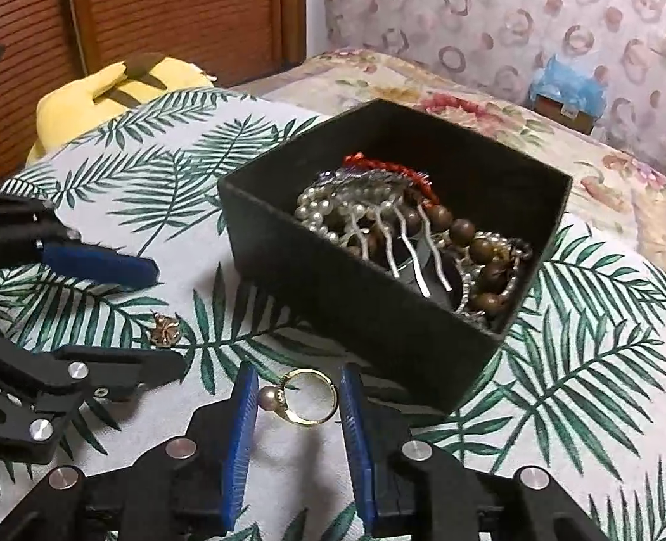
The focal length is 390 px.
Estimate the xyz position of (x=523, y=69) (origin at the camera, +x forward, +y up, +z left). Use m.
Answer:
(1.598, 0.998, -0.969)

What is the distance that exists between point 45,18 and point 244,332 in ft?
2.933

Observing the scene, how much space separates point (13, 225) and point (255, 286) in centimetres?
12.4

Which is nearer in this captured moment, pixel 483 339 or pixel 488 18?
pixel 483 339

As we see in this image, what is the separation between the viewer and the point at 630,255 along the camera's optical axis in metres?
0.214

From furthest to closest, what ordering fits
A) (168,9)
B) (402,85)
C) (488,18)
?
(488,18) > (402,85) > (168,9)

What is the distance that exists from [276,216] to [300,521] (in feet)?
0.366

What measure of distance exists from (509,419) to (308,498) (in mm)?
89

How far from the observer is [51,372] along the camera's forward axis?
0.328 ft

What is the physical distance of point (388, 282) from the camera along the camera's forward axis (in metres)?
0.123

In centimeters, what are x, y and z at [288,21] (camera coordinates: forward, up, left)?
(121.8, 91.4, 14.5)

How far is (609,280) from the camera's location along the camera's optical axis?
201 millimetres

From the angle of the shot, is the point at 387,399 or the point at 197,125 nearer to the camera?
the point at 387,399

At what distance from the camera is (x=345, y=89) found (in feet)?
3.490

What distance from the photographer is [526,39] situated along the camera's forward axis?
4.896ft

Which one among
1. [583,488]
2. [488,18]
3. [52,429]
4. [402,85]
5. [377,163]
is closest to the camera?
[52,429]

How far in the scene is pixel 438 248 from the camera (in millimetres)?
181

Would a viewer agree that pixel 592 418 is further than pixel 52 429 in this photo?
Yes

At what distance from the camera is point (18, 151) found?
2.093 ft

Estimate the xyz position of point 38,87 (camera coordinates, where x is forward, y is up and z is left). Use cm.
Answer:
(61.4, 41.8, 64.1)

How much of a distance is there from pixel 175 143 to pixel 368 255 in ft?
0.711

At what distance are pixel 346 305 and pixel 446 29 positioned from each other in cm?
206.1

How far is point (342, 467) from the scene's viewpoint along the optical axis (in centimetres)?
13.2
